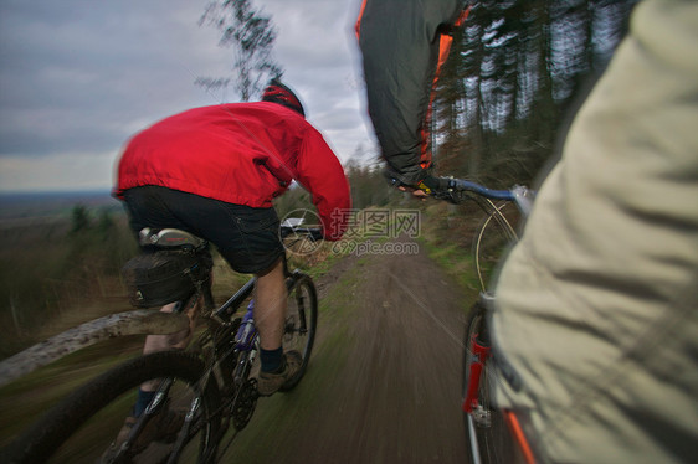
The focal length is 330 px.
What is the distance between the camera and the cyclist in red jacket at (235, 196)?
Around 125.4 centimetres.
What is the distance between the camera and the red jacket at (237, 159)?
Around 123.9 centimetres.
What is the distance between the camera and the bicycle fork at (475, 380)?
Around 137.3 centimetres.
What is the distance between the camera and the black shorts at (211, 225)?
Around 126.4 centimetres.
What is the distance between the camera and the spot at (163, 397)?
Around 118.4 centimetres.
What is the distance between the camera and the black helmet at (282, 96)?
Around 163.8 centimetres.
